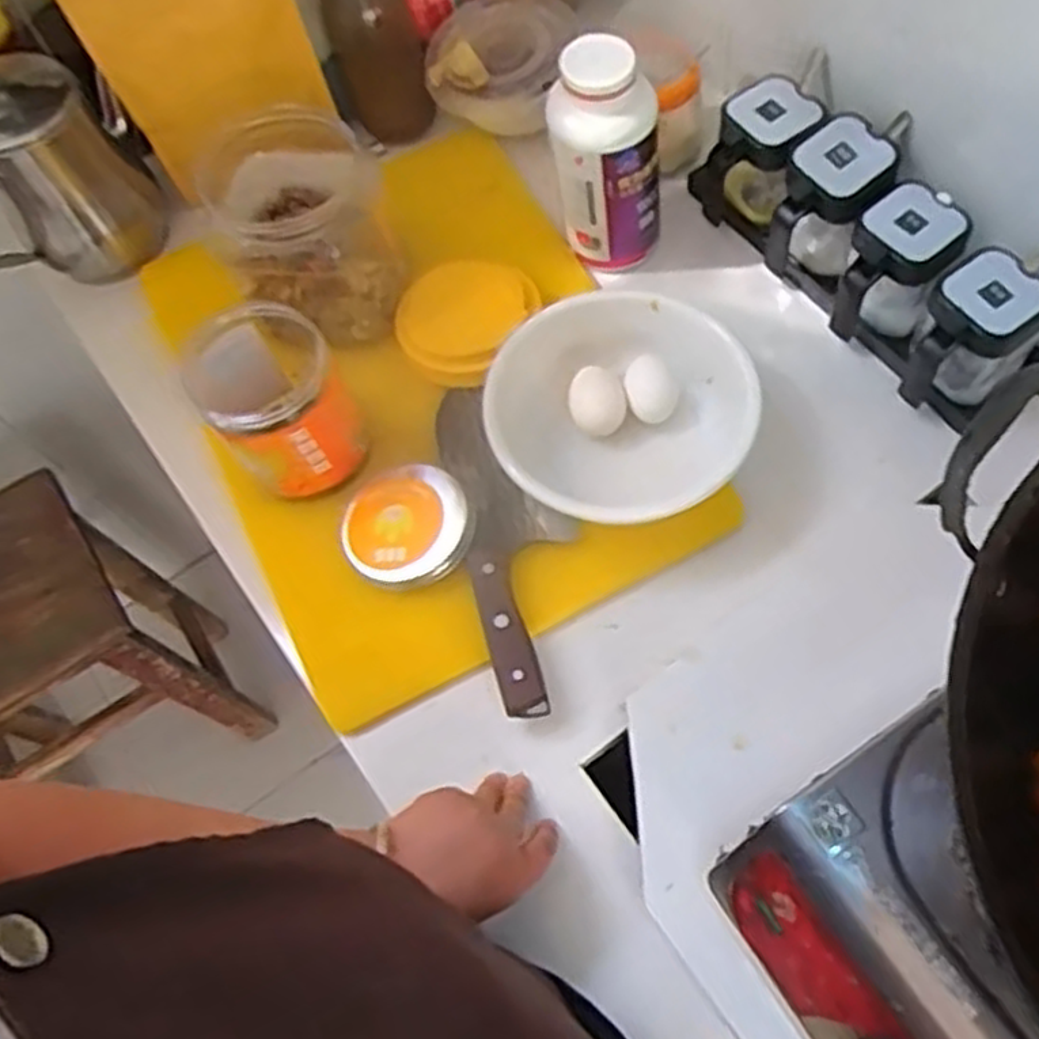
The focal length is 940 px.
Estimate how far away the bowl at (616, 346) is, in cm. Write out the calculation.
Opposite edges: (483, 408), (762, 408)
True size ≈ 20.4 cm
Size in pixels = 762 - 483 = 279 px
Depth = focal length * true size / size in pixels = 940 * 20.4 / 279 = 68.7 cm
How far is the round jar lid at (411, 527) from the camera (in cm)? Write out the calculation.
Opposite edges: (339, 528), (468, 528)
True size ≈ 9.4 cm
Size in pixels = 468 - 339 = 129 px
Depth = focal length * true size / size in pixels = 940 * 9.4 / 129 = 68.5 cm
